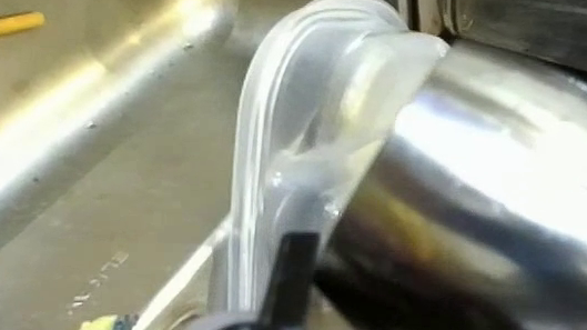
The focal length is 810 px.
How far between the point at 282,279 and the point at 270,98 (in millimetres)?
235

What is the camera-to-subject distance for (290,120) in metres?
0.371

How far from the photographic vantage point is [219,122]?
46.0cm

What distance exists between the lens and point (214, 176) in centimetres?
42.2

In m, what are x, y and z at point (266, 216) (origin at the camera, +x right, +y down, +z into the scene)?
(-0.011, 0.023, 0.372)

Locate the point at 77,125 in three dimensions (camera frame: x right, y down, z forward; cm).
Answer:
(-11.4, -2.1, 45.5)

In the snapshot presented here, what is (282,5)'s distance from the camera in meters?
0.511

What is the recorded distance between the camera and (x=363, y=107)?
373mm

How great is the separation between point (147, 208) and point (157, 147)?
0.167ft

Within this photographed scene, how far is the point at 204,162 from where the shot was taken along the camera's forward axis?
43.2 cm

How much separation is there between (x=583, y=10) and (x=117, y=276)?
1.108 feet

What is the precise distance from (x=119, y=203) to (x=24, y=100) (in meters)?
0.080

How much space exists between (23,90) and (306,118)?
0.161 meters

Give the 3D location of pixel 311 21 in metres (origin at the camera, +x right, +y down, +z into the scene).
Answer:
(0.009, -0.067, 0.387)

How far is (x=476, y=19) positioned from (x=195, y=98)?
0.213 meters

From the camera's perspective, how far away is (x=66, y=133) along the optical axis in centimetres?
45.0

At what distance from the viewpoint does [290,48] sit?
1.229ft

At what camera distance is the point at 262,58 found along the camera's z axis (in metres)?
0.371
